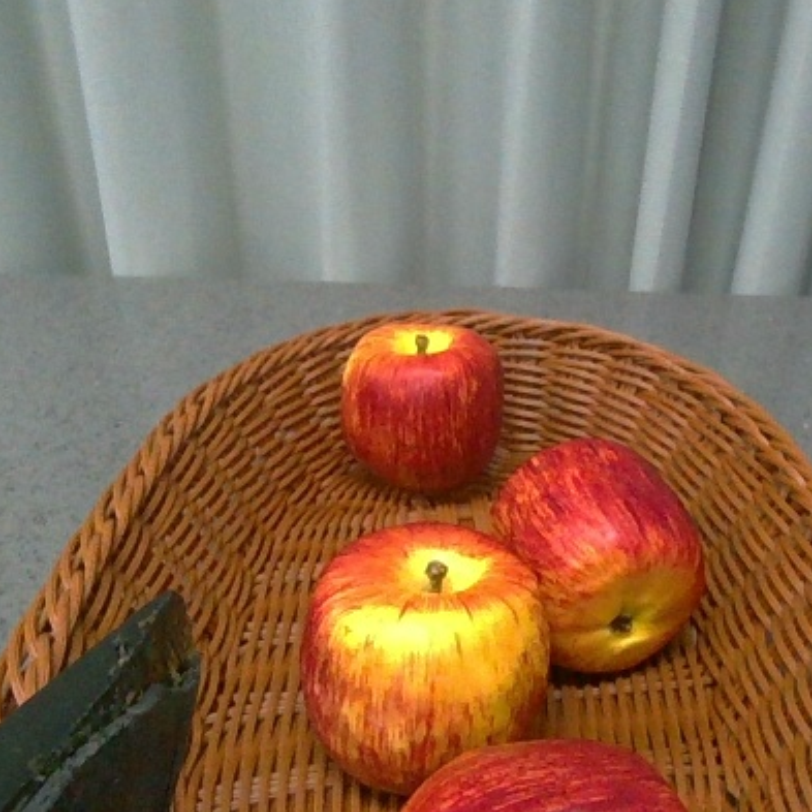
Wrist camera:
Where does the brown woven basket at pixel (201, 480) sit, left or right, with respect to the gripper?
left

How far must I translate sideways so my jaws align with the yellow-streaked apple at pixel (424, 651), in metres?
0.015 metres left

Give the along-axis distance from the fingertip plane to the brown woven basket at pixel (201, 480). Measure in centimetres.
18.1 centimetres

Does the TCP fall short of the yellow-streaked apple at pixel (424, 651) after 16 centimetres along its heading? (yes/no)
no

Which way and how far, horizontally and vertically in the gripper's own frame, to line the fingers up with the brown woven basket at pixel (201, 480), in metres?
0.101 metres left, 0.102 metres down

